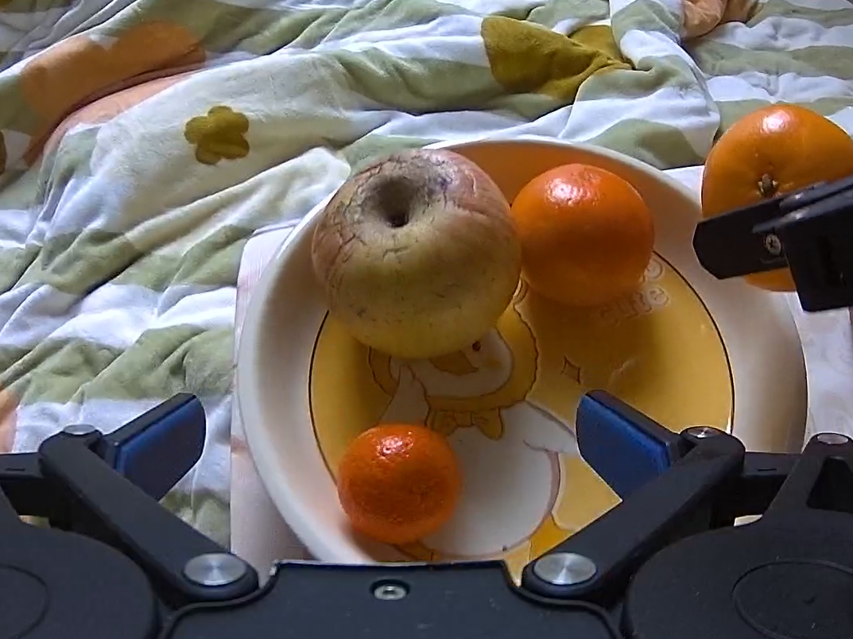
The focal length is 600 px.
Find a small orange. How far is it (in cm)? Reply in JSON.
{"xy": [586, 230], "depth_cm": 19.7}
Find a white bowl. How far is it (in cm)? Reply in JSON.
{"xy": [281, 352], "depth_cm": 20.0}
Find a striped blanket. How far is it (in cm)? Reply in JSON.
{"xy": [7, 258], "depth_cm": 53.1}
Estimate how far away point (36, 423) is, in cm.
40.2
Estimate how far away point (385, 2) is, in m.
0.682
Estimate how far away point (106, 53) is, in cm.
61.4
